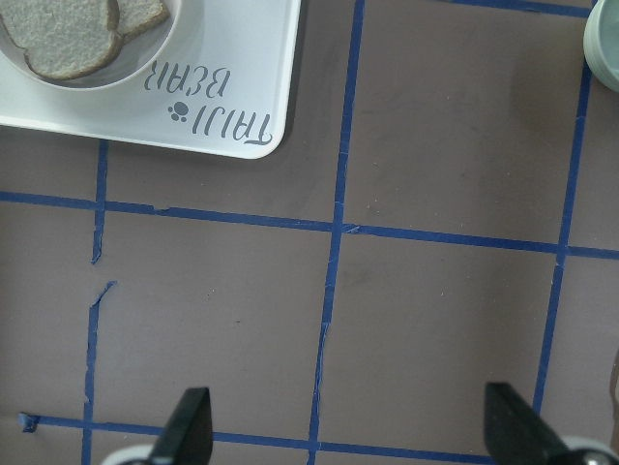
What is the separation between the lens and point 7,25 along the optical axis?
0.410 m

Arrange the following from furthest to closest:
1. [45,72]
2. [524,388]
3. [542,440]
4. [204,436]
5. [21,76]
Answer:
[524,388]
[21,76]
[45,72]
[204,436]
[542,440]

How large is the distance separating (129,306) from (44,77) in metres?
0.238

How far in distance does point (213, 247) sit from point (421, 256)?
217 millimetres

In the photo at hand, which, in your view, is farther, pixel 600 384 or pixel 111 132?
pixel 600 384

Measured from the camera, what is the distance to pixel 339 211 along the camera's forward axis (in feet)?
1.530

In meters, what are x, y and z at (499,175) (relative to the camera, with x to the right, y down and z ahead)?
(0.194, -0.058, 0.464)

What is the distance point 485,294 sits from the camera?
0.475m

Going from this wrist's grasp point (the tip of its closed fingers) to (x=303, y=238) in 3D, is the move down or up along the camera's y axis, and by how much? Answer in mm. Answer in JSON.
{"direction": "up", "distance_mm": 51}

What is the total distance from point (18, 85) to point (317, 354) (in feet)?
1.351

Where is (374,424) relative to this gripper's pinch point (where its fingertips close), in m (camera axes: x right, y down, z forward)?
(0.057, 0.151, 0.328)

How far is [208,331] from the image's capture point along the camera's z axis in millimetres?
475

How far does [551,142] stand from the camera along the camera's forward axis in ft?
1.511

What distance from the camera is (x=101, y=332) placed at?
0.472 m

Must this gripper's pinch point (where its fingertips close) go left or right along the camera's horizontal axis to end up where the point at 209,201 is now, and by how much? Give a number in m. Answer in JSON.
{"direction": "left", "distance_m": 0.117}

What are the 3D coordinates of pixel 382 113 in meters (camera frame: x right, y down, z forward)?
(0.072, -0.120, 0.457)

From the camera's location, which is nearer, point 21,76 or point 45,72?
point 45,72

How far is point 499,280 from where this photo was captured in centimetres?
47.4

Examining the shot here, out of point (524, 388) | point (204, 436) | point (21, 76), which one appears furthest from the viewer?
point (524, 388)

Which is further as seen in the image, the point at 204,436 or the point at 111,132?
the point at 111,132

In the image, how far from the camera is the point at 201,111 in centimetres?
45.4

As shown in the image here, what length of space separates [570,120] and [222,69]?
1.169 feet

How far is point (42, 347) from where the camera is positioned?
47.3 cm

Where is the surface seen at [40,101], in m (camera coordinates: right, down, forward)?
(-0.274, -0.133, 0.453)

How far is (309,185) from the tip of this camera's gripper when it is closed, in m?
0.322

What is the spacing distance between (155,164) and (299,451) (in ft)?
1.126

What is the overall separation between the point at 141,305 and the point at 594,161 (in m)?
0.492
